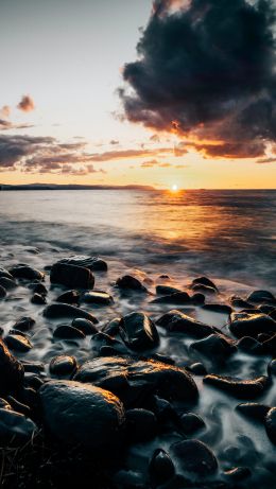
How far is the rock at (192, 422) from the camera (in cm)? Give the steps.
Opposite edges: (179, 423), (204, 423)
True span ≈ 21.9 cm
Span in the image = 204 − 179 = 25 px
Focal length ≈ 330 px
Depth = focal length × true span ÷ span in the image = 330 × 21.9 ÷ 25 = 289.1 cm
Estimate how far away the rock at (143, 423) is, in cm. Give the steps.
Opposite edges: (141, 408), (141, 442)
True span ≈ 27.8 cm
Span in the image = 442 − 408 = 34 px
Depth = focal length × true span ÷ span in the image = 330 × 27.8 ÷ 34 = 269.8 cm
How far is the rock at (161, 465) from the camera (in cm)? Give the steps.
Opposite edges: (159, 448), (159, 485)
True span ≈ 27.4 cm
Span in the image = 485 − 448 = 37 px
Depth = focal length × true span ÷ span in the image = 330 × 27.4 ÷ 37 = 244.4 cm
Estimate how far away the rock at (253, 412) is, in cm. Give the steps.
Opposite edges: (236, 405), (266, 414)
True span ≈ 28.3 cm
Span in the image = √((266 − 236)² + (414 − 405)²) = 31 px
Depth = focal length × true span ÷ span in the image = 330 × 28.3 ÷ 31 = 301.3 cm
